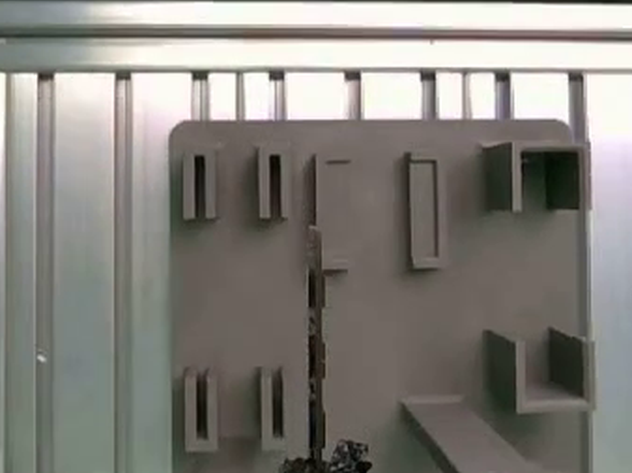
> How much is the distance from point x=343, y=42 to point x=550, y=251, in cm? Reply in plain English.
That's roughly 15.2cm.
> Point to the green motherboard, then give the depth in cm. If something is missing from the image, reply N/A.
N/A
> At which pixel can you see a grey moulded fixture plate, and how far away, in cm? If something is missing from the image, reply N/A.
x=386, y=341, 38.3cm
